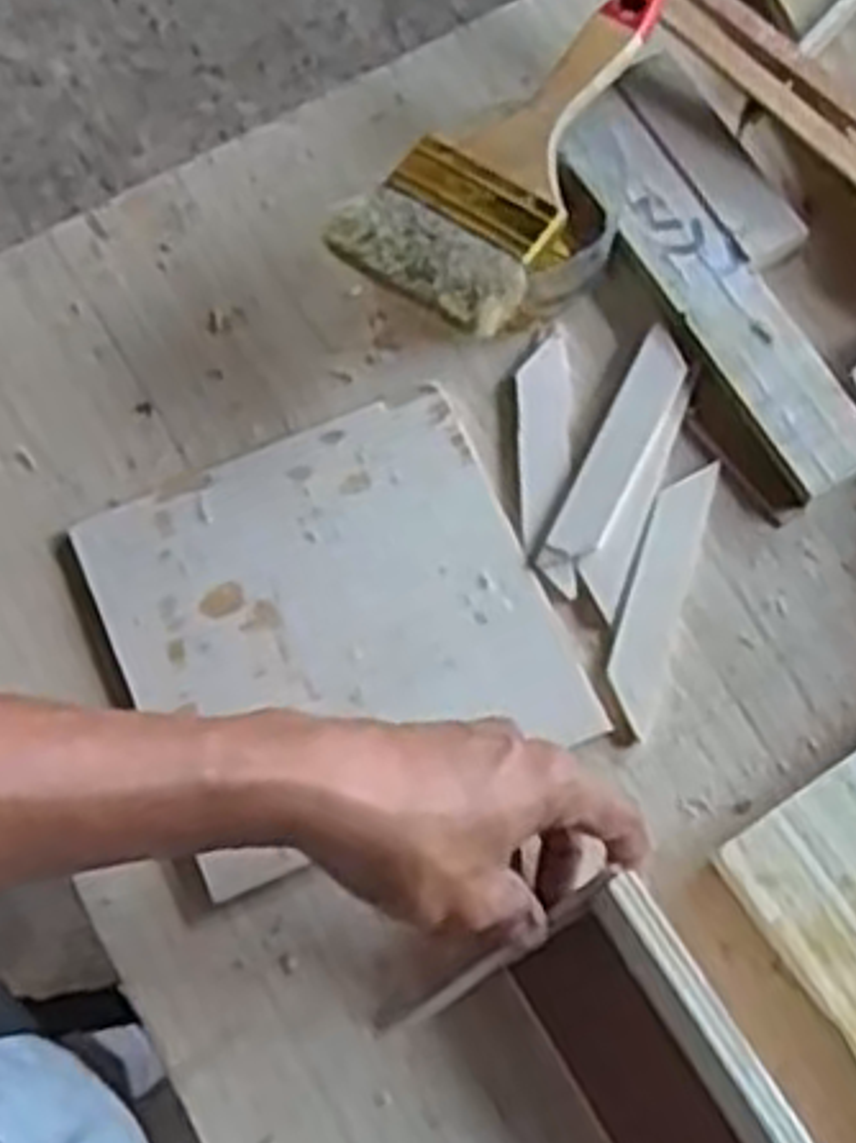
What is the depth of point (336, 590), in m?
0.61
